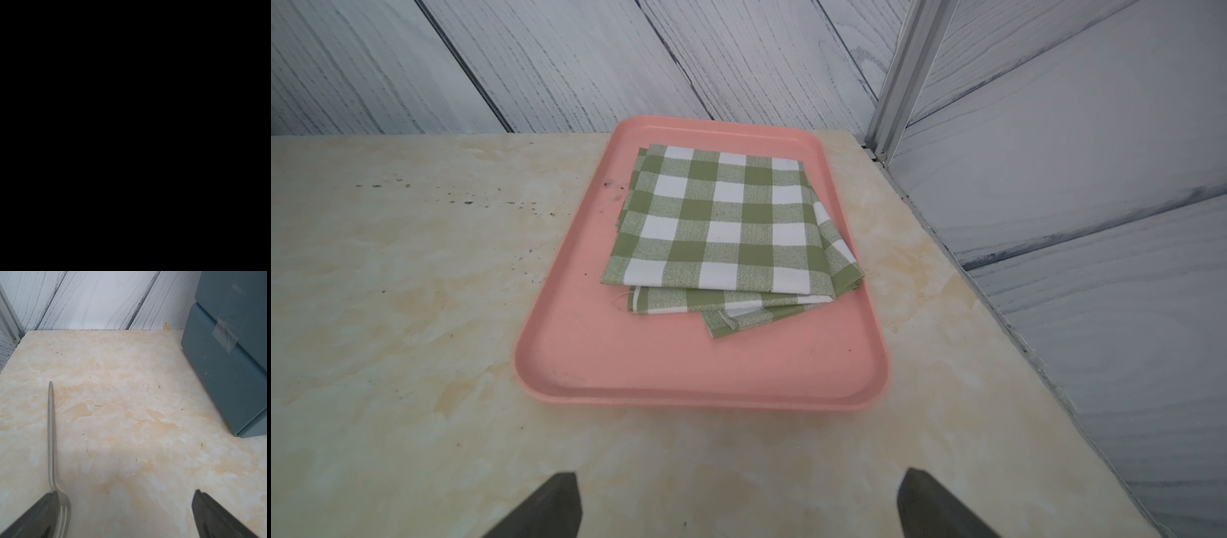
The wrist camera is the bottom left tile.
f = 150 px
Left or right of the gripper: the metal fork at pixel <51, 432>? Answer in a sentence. For alignment with the metal fork at pixel <51, 432>, the direction of travel is left.
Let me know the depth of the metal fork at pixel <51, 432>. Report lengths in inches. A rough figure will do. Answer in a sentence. Looking through the camera, the metal fork at pixel <51, 432> is about 8 inches away.
